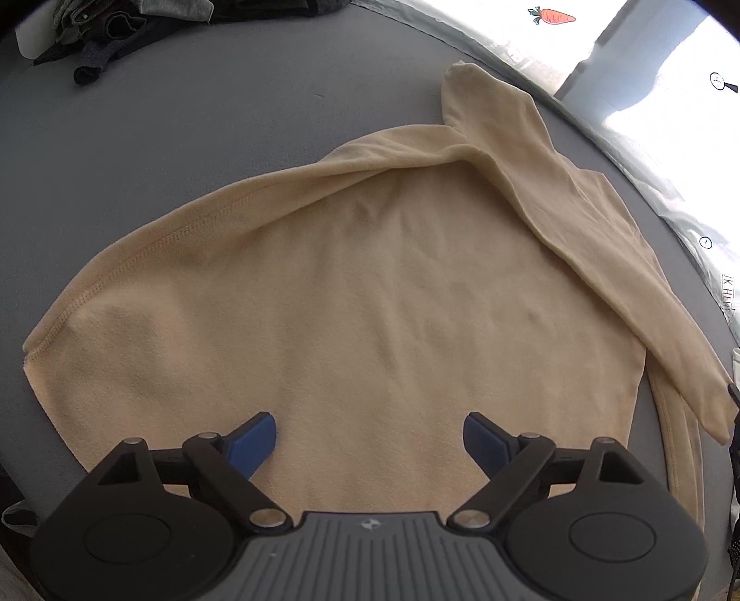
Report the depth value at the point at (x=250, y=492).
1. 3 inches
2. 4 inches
1. 3 inches
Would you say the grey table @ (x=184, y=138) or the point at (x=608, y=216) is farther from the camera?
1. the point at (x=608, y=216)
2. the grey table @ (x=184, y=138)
1. the point at (x=608, y=216)
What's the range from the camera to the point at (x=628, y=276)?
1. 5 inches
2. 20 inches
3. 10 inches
3. 10 inches
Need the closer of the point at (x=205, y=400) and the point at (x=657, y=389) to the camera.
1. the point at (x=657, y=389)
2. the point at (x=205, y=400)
2. the point at (x=205, y=400)
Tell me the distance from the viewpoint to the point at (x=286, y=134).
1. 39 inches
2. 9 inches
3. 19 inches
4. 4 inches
2. 9 inches
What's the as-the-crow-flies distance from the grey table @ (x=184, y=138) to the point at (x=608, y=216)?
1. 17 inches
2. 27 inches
1. 17 inches
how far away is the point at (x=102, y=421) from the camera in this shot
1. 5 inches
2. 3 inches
1. 5 inches
